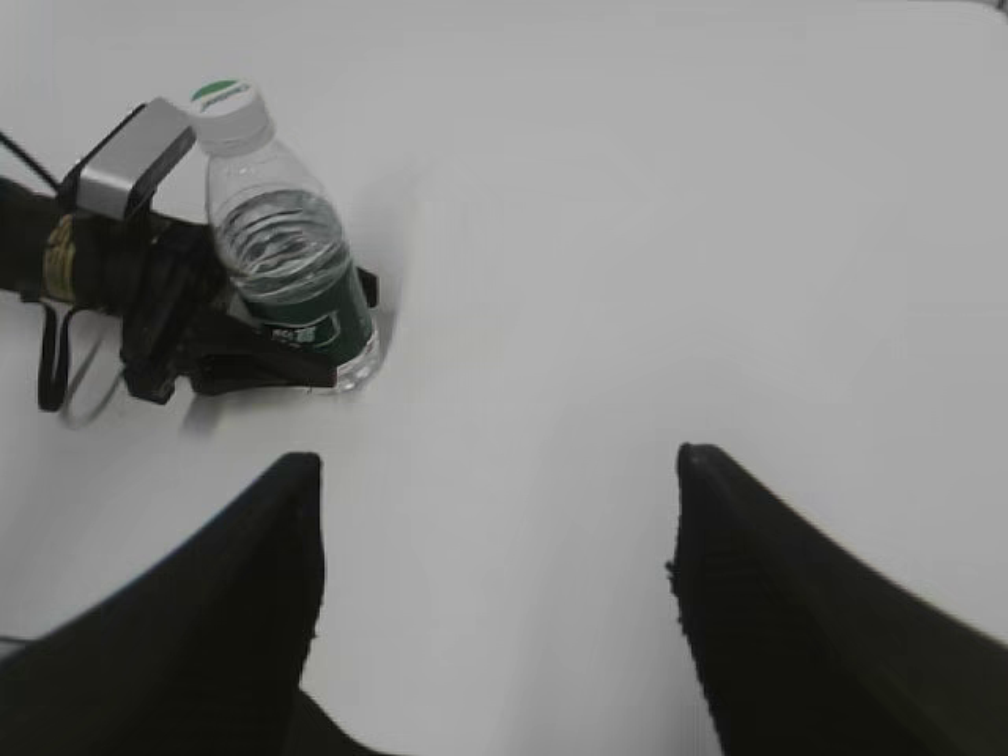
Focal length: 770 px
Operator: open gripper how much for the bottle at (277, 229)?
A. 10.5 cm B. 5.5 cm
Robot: B
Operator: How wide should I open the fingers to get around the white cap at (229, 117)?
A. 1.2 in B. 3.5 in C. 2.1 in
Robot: A
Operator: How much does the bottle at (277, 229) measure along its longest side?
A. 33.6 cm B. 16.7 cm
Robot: B
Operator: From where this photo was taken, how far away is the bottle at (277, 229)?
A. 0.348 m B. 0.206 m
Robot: A
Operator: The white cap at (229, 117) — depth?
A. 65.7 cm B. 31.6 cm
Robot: B
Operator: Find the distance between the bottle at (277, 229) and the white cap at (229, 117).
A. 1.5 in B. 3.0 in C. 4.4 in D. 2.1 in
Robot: D
